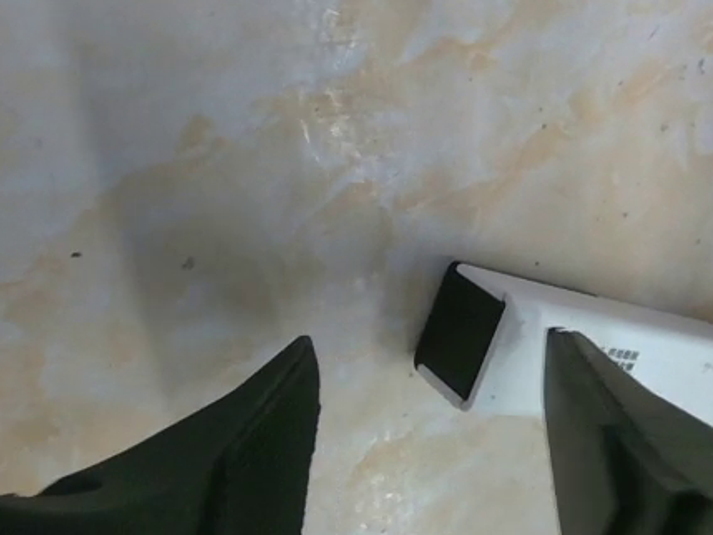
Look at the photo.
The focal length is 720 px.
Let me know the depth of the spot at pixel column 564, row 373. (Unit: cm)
Roughly 13.6 cm from the viewpoint.
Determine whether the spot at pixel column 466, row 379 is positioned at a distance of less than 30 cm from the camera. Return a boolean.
True
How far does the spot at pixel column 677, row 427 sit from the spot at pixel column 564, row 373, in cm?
They're about 3.6 cm apart.
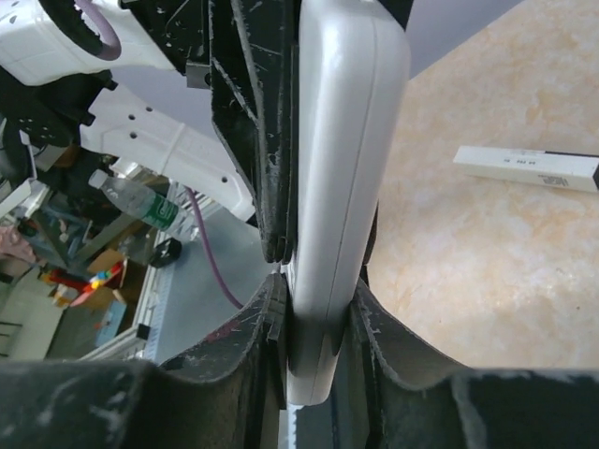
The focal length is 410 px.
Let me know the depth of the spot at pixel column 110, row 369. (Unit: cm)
Roughly 3.5 cm from the viewpoint.
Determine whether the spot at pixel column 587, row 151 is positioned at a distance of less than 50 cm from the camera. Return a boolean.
True
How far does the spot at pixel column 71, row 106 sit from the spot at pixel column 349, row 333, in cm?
They're about 39.5 cm apart.
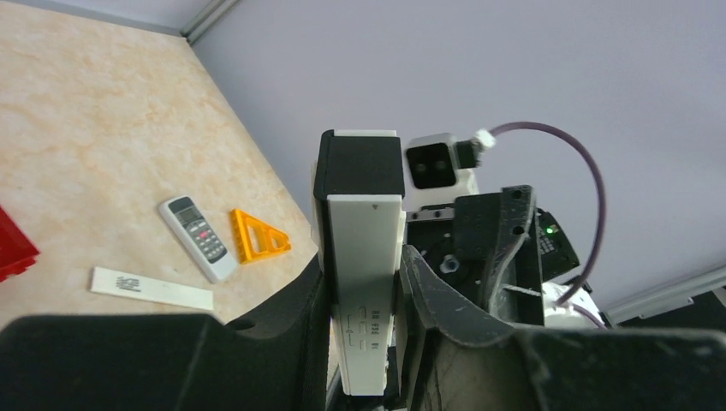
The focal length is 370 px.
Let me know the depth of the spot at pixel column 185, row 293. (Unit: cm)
Roughly 47.5 cm from the viewpoint.
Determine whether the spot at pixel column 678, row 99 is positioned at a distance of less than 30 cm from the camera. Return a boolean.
False
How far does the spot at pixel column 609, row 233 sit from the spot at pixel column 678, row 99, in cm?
They're about 27.9 cm apart.
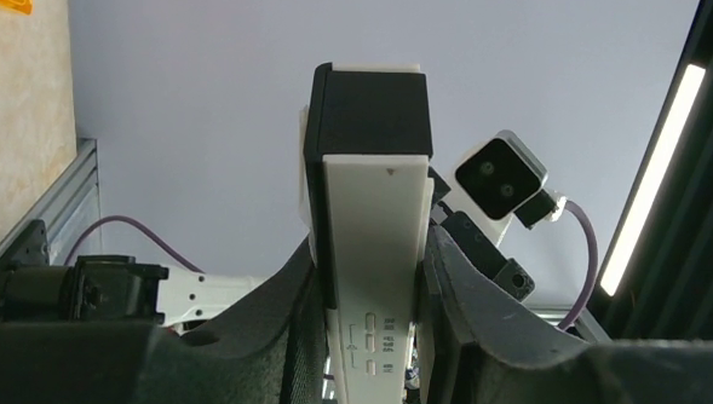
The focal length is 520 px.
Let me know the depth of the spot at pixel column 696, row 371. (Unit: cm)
Roughly 3.3 cm from the viewpoint.
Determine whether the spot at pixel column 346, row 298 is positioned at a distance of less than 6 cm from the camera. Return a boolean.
False
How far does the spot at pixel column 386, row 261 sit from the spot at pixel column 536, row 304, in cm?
They're about 104.9 cm apart.
